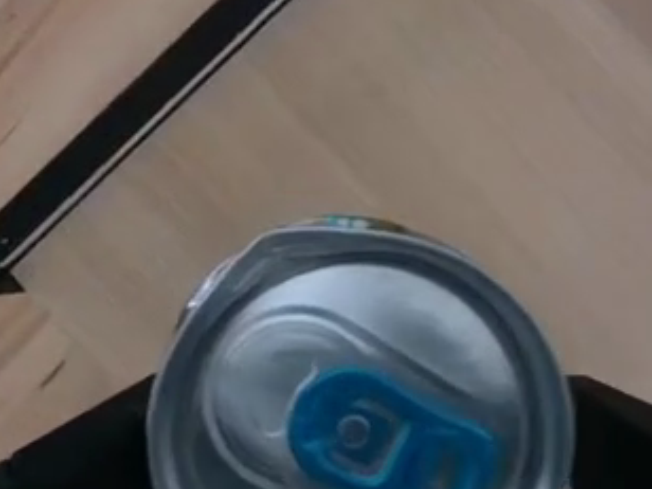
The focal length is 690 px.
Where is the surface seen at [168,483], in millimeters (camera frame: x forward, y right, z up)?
(88, -21, -32)

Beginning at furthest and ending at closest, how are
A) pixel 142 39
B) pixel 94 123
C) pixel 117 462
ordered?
pixel 142 39, pixel 94 123, pixel 117 462

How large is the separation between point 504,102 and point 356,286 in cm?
13.6

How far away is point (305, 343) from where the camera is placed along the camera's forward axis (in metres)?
0.092

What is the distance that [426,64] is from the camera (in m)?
0.212

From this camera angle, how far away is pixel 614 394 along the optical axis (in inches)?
3.86

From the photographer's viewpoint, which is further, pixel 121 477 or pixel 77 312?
pixel 77 312

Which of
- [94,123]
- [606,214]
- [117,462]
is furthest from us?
[606,214]

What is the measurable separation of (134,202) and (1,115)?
19.4 centimetres

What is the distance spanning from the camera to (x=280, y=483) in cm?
9.0

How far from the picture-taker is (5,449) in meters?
0.362

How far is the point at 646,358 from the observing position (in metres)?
0.207

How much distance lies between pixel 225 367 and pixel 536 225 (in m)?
0.142

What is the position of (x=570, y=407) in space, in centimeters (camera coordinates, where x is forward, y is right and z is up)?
(9.3, 3.3, -2.2)

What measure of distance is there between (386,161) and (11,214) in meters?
0.108

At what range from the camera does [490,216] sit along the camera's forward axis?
8.26 inches

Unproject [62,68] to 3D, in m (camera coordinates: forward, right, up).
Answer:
(0.358, -0.137, 0.091)

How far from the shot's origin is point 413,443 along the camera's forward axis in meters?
0.089

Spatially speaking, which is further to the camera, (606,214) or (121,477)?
(606,214)

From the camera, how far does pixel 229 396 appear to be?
0.092 meters

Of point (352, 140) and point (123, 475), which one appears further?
point (352, 140)

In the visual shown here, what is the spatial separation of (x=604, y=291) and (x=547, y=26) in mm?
82

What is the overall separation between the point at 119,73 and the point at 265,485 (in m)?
0.309
